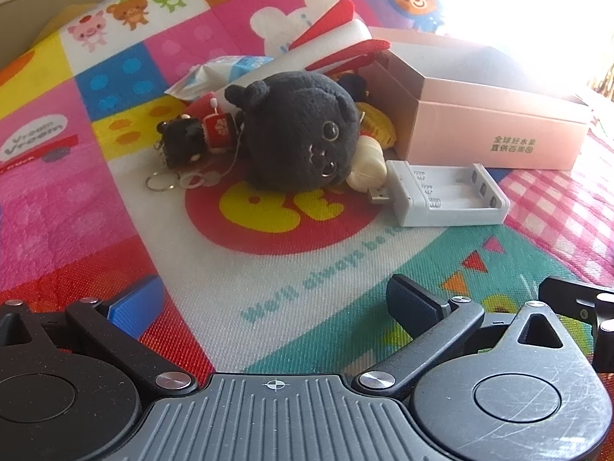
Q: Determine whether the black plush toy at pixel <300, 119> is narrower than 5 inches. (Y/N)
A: Y.
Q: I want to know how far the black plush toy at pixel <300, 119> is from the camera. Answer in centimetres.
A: About 17.1 centimetres.
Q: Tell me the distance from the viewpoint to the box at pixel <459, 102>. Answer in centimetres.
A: About 20.5 centimetres.
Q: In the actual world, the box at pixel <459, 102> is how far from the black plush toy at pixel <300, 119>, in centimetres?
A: About 12.0 centimetres.
